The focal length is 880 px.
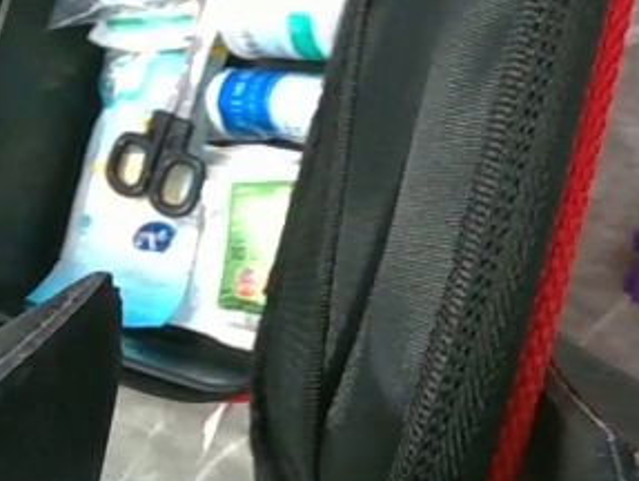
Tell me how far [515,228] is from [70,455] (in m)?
0.070

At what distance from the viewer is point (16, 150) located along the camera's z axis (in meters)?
0.459

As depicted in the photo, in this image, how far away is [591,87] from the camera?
92mm

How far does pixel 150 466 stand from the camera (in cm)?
44.3

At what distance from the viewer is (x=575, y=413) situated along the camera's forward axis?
8.8 centimetres

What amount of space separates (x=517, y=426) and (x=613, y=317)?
264 mm

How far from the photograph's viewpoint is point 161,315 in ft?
1.399

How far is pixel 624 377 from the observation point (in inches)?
3.85

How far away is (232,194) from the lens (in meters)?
0.405

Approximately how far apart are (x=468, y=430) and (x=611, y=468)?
2.2 cm

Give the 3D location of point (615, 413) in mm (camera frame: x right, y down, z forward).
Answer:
(29, 17, 88)

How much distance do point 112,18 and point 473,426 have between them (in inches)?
16.36

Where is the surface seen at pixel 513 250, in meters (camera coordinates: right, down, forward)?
(0.021, 0.001, 0.093)

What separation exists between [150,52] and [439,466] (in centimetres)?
39.1

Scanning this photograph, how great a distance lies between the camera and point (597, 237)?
1.151 feet

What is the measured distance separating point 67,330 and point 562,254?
66mm

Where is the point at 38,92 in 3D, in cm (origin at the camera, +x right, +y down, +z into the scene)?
(-15.0, -7.9, 46.3)

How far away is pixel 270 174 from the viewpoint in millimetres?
405
